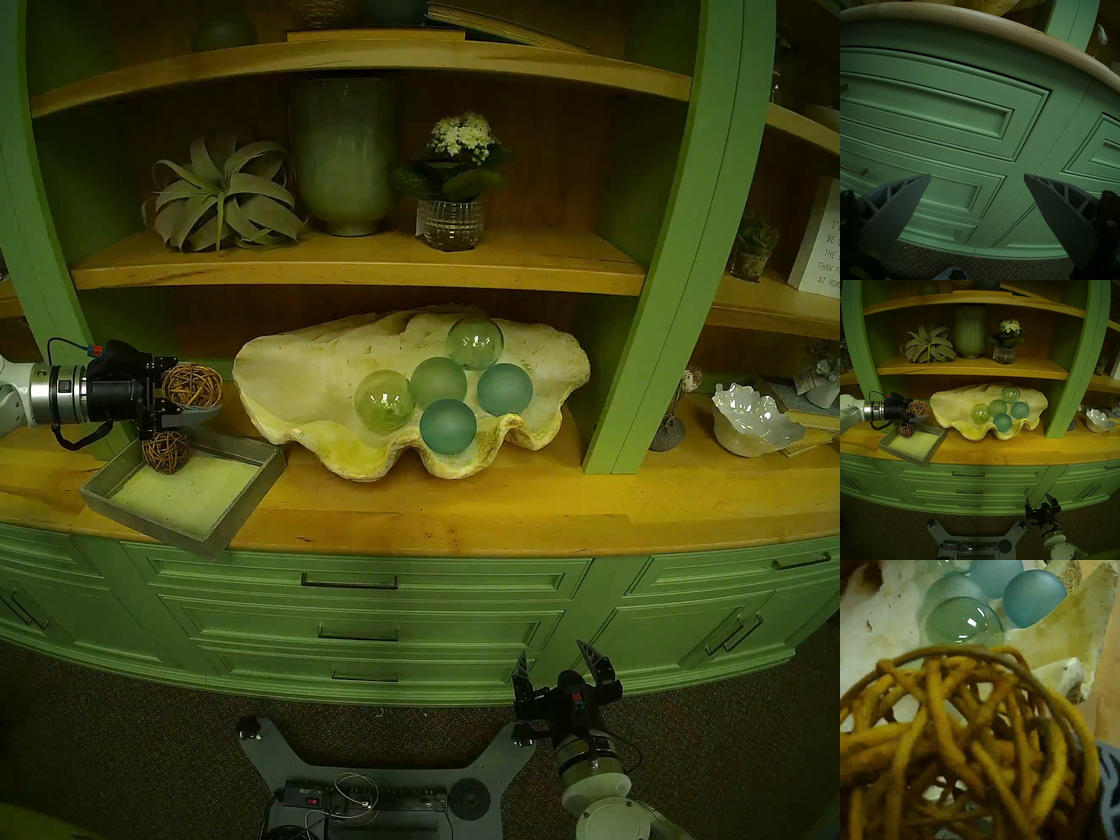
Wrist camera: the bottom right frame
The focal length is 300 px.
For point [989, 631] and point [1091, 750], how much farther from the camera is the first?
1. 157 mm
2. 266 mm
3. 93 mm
2.
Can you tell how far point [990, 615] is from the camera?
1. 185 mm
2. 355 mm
2.
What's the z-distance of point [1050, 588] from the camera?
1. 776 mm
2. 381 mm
2.
